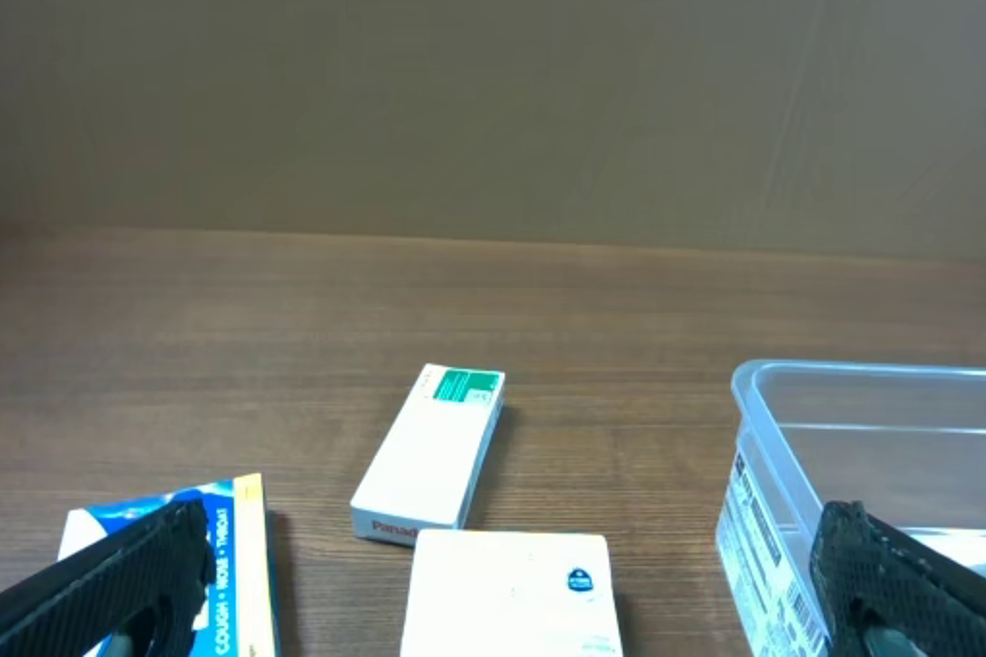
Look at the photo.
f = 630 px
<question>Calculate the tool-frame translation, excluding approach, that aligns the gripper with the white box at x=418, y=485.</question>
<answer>46 mm to the left, 135 mm down</answer>
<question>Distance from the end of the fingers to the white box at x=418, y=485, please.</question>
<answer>Approx. 216 mm</answer>
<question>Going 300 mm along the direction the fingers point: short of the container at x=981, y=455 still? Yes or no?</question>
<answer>No</answer>
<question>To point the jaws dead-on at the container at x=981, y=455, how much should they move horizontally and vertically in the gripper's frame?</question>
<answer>223 mm to the right, 120 mm down</answer>
